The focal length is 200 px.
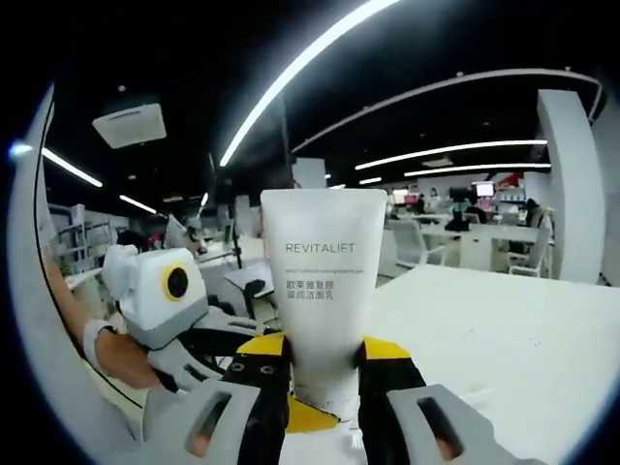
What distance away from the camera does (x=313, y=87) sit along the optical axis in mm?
2162

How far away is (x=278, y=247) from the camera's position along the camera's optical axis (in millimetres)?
83

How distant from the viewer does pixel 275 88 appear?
1.74m

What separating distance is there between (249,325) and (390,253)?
2.70 meters

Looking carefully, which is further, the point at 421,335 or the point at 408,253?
the point at 408,253

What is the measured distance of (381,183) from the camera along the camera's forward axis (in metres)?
5.58

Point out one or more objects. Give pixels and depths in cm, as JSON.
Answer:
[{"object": "white tube", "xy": [324, 291], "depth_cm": 8.6}]

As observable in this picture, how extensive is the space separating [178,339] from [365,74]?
2829 mm

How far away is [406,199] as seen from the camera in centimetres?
533.8

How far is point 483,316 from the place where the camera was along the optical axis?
48.4 centimetres

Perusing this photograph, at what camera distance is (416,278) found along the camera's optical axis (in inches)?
37.02

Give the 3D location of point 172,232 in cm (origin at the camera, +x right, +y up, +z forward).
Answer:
(-149.5, 9.5, 165.0)

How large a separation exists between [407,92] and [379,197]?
3064 millimetres

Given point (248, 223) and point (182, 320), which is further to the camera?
point (248, 223)

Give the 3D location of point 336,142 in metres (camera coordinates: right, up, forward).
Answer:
(0.314, 2.240, 4.223)

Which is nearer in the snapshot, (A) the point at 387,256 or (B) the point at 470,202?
(A) the point at 387,256

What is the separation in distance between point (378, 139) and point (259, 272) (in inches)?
164.97

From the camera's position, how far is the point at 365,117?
3.09m
